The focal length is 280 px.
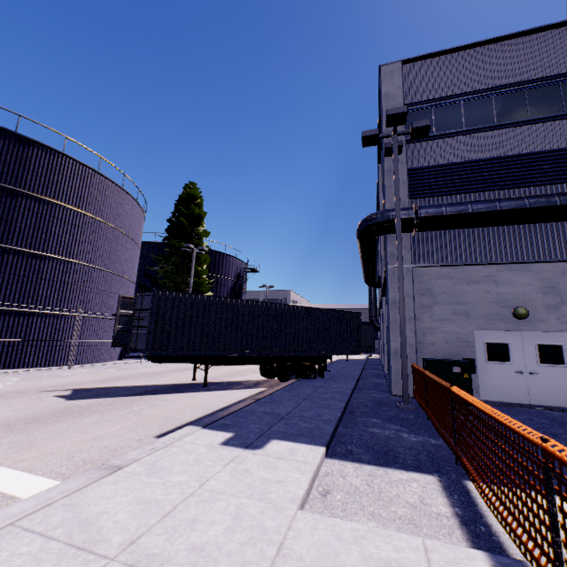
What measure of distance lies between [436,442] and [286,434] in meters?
3.14

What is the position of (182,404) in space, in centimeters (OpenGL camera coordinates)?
(-312, -376, -880)

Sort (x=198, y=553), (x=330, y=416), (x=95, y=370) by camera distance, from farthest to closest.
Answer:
(x=95, y=370) > (x=330, y=416) > (x=198, y=553)

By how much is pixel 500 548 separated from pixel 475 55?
682 inches

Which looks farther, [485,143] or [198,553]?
[485,143]

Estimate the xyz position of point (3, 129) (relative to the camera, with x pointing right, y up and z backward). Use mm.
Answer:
(-14581, 7993, -14742)

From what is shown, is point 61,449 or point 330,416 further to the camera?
point 330,416

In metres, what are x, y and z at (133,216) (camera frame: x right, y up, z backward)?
(-11.63, 5.18, -21.95)

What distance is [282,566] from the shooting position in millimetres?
2334

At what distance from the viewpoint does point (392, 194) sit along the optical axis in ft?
40.3

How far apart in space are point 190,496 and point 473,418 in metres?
3.88

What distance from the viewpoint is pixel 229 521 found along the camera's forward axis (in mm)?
2881

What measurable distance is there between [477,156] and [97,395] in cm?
1710

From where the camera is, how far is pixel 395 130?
1070 centimetres

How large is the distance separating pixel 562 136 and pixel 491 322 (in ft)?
25.4

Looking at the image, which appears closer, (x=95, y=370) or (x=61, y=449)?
(x=61, y=449)

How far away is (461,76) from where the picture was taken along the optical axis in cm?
1262

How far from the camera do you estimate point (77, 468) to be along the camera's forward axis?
4441 mm

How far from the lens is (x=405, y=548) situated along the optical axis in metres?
2.59

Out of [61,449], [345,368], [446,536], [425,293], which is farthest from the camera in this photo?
[345,368]

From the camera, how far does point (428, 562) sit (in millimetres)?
2441

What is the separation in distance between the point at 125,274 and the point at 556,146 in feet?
82.0

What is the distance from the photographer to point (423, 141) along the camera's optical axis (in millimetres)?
12562
